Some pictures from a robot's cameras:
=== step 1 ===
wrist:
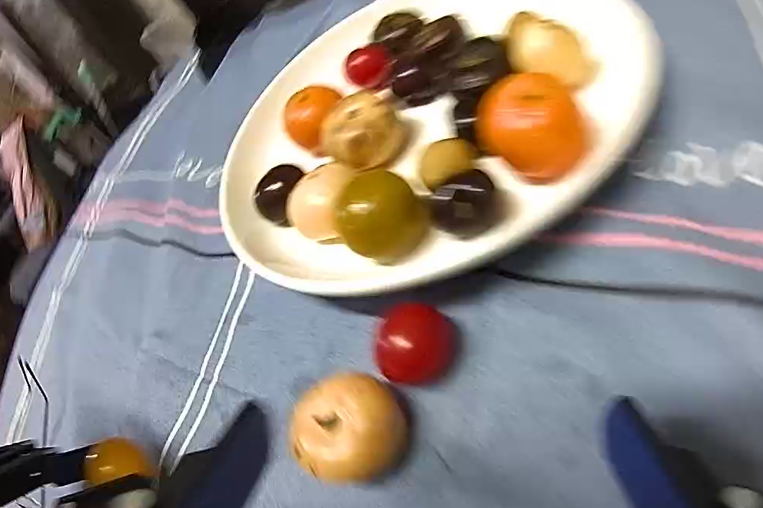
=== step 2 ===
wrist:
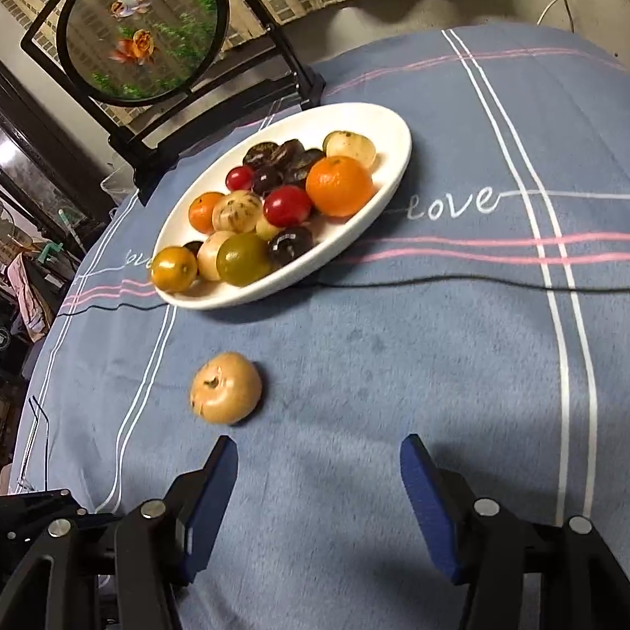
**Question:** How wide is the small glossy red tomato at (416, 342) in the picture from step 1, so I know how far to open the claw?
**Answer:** I'd estimate 3.3 cm.

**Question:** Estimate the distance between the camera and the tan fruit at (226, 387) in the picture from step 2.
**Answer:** That's 18.8 cm.

